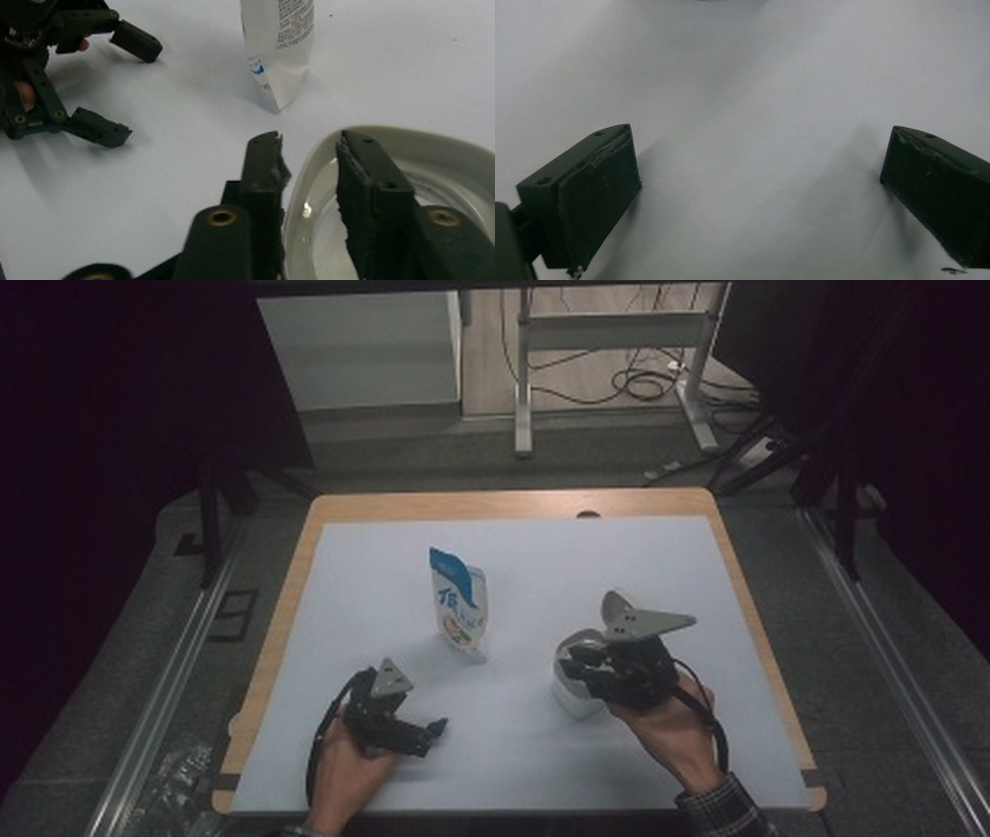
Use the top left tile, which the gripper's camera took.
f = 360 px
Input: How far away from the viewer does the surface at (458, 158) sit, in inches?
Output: It's roughly 4.8 in from the lens.
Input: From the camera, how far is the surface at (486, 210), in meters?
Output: 0.116 m or so.
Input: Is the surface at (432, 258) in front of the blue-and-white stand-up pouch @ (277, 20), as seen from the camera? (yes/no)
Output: Yes.
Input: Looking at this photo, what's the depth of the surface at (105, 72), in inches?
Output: It's roughly 13.3 in from the lens.
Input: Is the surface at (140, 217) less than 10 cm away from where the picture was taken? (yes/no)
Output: No.
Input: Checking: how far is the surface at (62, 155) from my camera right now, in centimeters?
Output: I'd say 28.5 cm.
